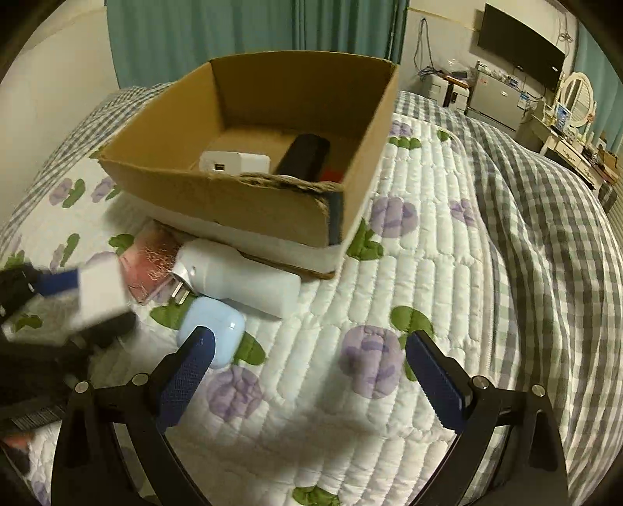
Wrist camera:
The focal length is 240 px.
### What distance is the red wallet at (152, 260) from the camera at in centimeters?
about 19.2 centimetres

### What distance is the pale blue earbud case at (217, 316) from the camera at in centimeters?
about 16.4 centimetres

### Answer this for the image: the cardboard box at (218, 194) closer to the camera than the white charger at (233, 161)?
yes

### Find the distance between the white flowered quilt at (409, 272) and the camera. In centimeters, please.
about 16.9 centimetres

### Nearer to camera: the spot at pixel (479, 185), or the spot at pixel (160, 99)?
the spot at pixel (160, 99)

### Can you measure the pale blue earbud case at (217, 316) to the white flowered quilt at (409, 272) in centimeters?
about 14.6 centimetres

